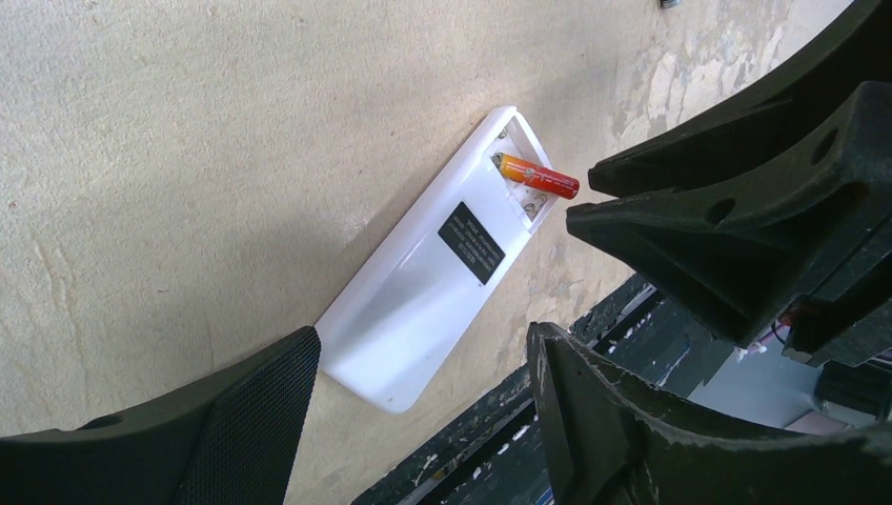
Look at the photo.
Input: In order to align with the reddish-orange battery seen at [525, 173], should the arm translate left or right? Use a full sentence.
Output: To reach the reddish-orange battery seen at [525, 173], the hand has to go right.
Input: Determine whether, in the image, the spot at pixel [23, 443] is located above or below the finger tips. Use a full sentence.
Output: The spot at pixel [23, 443] appears below the finger tips in the image.
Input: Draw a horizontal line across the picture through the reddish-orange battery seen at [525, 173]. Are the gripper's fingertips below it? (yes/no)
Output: Yes.
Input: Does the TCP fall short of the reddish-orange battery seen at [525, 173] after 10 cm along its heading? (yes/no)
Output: no
